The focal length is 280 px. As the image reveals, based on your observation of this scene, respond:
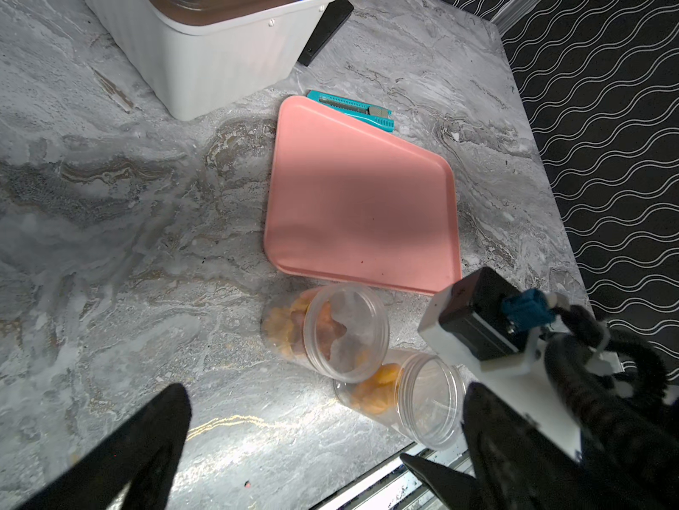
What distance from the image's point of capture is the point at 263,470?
0.893 feet

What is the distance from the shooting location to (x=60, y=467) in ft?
0.674

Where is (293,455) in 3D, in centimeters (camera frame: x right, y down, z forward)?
(-4.6, 18.4, 28.8)

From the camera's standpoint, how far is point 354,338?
0.682ft

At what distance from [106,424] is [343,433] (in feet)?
0.714

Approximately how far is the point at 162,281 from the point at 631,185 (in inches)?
33.28

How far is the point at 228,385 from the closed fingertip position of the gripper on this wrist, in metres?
0.211

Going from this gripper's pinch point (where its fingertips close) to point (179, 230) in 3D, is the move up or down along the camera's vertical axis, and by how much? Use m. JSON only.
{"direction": "up", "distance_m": 0.069}

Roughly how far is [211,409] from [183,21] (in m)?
0.285

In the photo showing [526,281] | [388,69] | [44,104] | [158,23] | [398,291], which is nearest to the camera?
[158,23]

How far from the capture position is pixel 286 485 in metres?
0.280

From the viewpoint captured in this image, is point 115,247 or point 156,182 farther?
point 156,182

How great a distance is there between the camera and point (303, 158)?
1.162ft

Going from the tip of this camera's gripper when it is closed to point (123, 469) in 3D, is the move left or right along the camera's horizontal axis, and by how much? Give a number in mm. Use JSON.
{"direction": "left", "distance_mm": 45}

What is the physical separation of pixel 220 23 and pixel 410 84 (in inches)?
15.74

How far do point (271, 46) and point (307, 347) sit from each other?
0.263 meters

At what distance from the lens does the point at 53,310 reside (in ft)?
0.711

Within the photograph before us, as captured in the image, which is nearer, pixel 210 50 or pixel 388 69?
pixel 210 50

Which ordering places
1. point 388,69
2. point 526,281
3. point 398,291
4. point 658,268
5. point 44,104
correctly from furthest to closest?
point 658,268
point 526,281
point 388,69
point 398,291
point 44,104

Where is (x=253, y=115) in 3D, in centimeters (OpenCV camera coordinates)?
(-10.4, -15.8, 33.3)

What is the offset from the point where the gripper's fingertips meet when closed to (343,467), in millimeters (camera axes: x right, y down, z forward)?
(7, 163, 213)

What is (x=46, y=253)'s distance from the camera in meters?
0.219

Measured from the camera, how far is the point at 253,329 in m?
0.290

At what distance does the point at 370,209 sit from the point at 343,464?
28.2cm

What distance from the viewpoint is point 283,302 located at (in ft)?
1.019

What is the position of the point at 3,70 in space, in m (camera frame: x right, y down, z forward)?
(-0.289, -0.148, 0.224)

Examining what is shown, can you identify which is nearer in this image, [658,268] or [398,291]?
[398,291]
